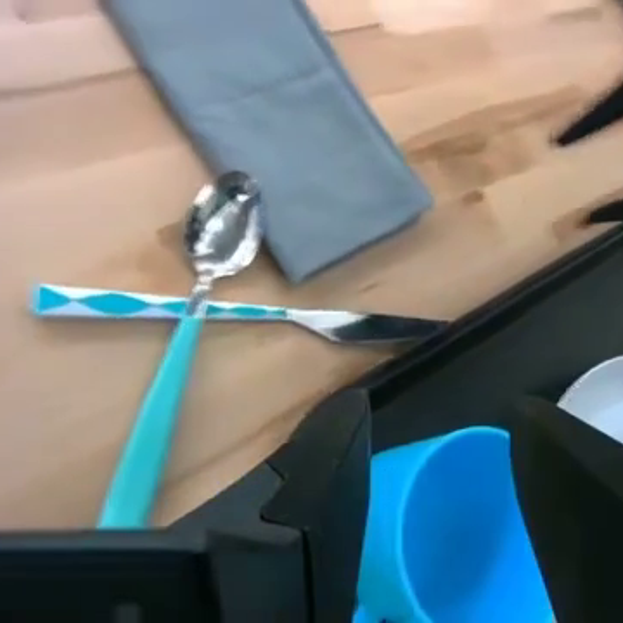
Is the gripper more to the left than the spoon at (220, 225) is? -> no
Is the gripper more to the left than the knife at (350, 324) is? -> no
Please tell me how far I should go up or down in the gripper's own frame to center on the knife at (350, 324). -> Go 6.0cm down.
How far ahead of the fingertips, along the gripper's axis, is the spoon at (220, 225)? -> The spoon at (220, 225): 19.7cm.
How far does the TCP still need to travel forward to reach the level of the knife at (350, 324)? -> 20.9cm or so.
